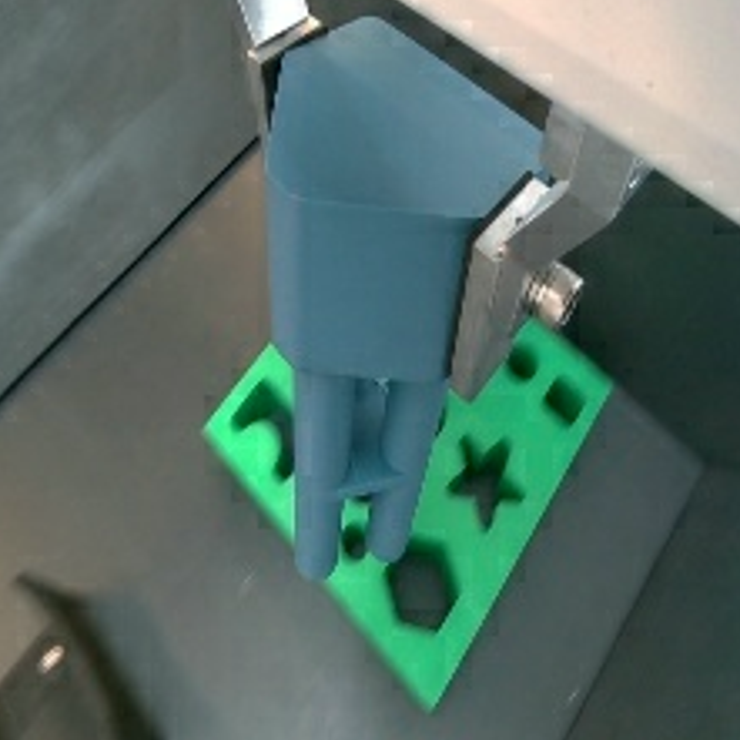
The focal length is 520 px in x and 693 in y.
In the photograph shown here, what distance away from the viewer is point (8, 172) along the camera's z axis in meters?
0.463

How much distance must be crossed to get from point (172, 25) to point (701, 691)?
618 millimetres

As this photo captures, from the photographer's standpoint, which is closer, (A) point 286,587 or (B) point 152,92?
(A) point 286,587

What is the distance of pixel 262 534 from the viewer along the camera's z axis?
43.1 cm

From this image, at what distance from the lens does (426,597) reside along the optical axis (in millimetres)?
406

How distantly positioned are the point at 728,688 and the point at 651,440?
160 mm

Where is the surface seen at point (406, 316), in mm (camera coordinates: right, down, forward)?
(9, -10, 129)

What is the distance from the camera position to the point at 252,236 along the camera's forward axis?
0.533 metres

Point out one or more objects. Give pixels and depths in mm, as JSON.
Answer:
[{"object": "green board", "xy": [513, 517], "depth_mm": 381}, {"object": "fixture", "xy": [55, 711], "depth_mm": 383}]

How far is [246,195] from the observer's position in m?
0.550

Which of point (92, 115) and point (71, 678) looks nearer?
point (71, 678)

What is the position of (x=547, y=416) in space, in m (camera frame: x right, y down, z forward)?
(0.137, 0.027, 0.406)

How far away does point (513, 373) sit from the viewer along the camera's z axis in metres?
0.445

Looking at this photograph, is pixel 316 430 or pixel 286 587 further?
pixel 286 587

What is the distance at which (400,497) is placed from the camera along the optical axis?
195 mm

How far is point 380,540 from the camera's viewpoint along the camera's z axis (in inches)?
8.37

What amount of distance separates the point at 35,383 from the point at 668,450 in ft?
1.879

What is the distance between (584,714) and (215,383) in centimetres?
35.9
